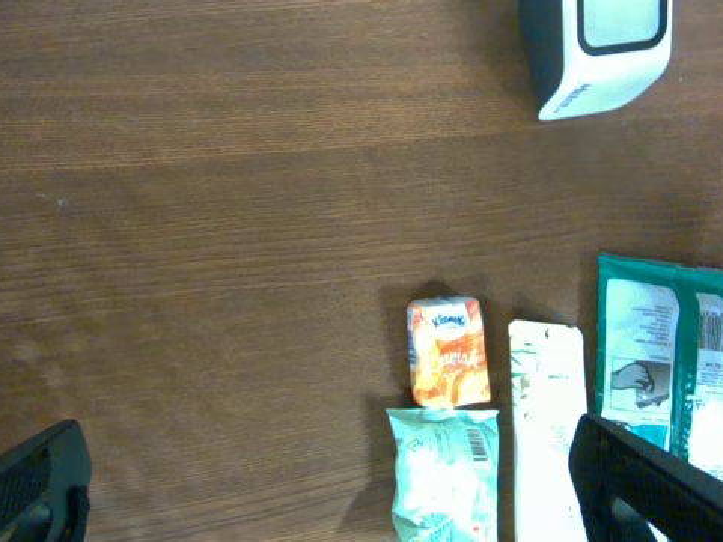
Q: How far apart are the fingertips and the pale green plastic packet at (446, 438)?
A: Close to 27.5 cm.
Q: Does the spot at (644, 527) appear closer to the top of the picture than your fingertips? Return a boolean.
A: False.
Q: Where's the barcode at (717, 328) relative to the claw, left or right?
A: Right, judging by the image.
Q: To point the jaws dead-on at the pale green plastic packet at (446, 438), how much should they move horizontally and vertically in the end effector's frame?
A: Go 8.0 cm right and 18.5 cm down.
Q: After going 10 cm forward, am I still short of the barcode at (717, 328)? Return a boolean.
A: true
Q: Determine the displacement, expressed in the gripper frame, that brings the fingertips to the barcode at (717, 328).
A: The gripper should go 31.3 cm right, 14.3 cm down and 26.3 cm forward.
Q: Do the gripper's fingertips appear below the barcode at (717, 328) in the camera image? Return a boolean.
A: True.
